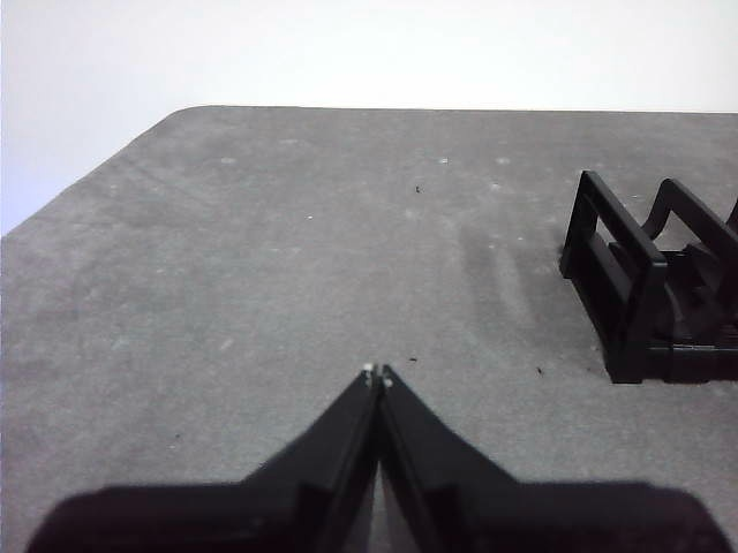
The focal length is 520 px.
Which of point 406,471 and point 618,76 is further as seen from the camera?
point 618,76

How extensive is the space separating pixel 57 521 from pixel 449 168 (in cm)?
54.0

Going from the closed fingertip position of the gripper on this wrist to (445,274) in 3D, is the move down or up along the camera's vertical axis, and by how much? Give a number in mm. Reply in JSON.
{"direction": "up", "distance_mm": 29}

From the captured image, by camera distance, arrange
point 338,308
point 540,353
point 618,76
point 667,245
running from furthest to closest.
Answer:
point 618,76
point 667,245
point 338,308
point 540,353

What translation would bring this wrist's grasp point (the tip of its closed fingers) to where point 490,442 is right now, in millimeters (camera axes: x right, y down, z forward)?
(56, 55, 128)

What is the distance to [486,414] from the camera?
0.906ft

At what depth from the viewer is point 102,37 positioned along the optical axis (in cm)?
71.3

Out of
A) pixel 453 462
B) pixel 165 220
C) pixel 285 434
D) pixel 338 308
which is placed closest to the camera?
pixel 453 462

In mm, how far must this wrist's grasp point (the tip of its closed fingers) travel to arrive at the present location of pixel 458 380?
172

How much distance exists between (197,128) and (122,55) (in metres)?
0.176

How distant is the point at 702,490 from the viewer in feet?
0.784

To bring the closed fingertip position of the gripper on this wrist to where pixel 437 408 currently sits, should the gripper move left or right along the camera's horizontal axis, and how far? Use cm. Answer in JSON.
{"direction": "right", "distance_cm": 3.2}

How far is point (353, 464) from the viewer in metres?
0.091

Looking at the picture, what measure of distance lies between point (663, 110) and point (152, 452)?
0.776 meters

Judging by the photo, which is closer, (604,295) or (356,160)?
(604,295)

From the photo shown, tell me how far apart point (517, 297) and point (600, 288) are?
0.186ft

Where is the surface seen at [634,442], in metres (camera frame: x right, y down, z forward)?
(0.128, 0.082, 0.262)

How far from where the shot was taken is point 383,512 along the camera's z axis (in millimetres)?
231

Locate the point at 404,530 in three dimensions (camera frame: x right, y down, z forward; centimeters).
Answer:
(0.5, 4.4, 9.2)

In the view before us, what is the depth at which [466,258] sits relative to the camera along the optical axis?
1.333ft

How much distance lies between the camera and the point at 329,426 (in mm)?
97

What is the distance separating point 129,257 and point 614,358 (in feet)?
1.133

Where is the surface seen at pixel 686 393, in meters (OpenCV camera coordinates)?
(0.170, 0.064, 0.289)

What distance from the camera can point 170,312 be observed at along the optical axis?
0.345 m

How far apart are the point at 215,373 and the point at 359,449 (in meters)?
0.222

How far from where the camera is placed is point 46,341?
1.052 ft
